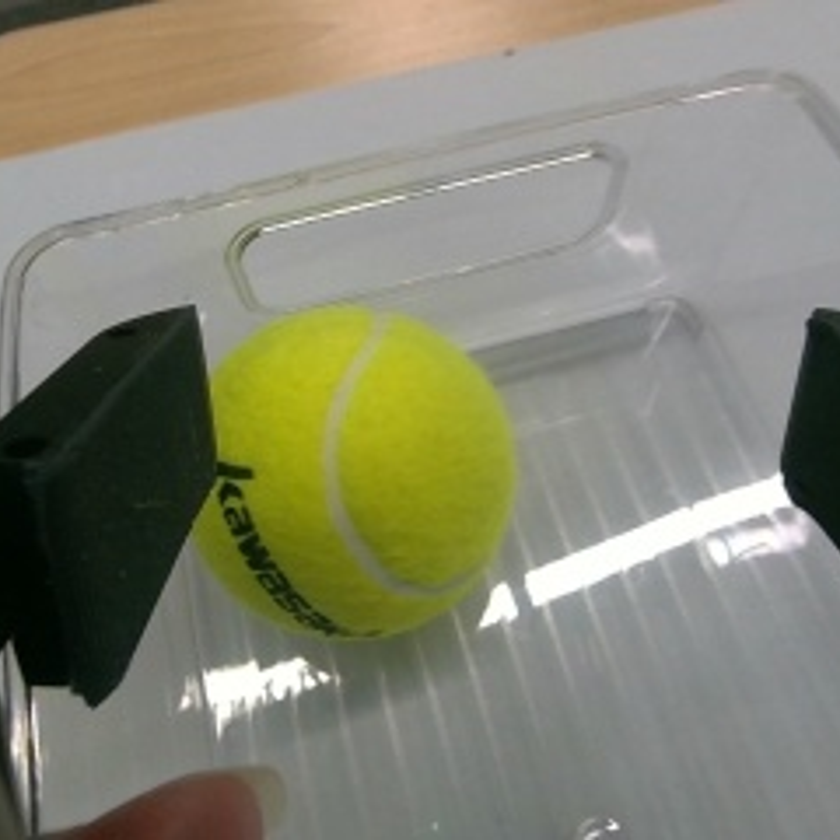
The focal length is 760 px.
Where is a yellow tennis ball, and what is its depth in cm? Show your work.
Position in the image: (355, 474)
Endpoints: (342, 634), (375, 314)
Size in pixels = sqrt((375 - 342)^2 + (634 - 314)^2) = 322 px
Actual size: about 6.1 cm
Depth = focal length * actual size / size in pixels = 760 * 6.1 / 322 = 14.4 cm
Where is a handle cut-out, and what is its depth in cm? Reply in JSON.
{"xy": [428, 225], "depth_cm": 23.3}
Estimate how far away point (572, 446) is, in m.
0.201
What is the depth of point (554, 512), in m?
0.193
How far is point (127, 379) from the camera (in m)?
0.081
